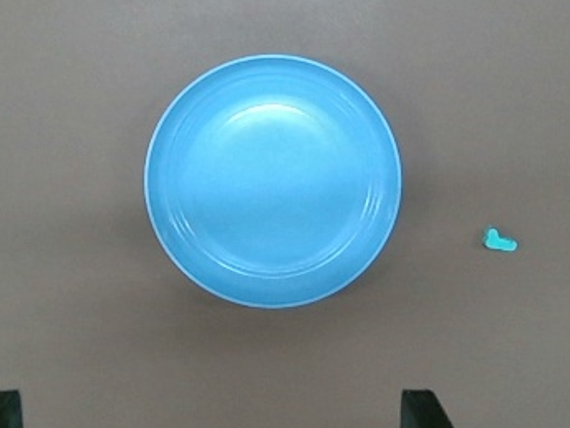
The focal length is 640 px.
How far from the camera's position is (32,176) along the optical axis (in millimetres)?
512

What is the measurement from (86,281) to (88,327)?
0.132 ft

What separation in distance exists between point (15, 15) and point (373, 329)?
15.17 inches

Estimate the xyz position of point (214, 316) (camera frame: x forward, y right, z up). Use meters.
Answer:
(0.540, -0.059, -0.084)

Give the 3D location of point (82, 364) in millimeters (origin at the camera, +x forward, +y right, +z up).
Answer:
(545, -172, -126)

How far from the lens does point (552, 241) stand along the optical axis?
1.762 ft

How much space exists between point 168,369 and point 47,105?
9.45 inches

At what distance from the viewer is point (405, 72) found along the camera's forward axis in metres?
0.51

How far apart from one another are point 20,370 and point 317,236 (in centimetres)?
27.6

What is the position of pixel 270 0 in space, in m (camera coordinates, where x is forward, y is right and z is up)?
(0.491, -0.011, 0.167)

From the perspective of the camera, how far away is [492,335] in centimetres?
55.2

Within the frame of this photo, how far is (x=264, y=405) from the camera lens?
1.828 feet

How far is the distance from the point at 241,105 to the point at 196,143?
1.82 inches

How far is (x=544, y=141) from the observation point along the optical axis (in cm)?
52.1

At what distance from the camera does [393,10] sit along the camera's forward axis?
49.6cm

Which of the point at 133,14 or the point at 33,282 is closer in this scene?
the point at 133,14

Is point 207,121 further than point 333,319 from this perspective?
No

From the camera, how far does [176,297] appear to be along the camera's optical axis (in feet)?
1.76

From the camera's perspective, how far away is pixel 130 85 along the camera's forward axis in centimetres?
50.0

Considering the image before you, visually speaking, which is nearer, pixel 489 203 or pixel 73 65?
pixel 73 65

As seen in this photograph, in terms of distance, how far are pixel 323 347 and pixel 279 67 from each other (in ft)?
0.77
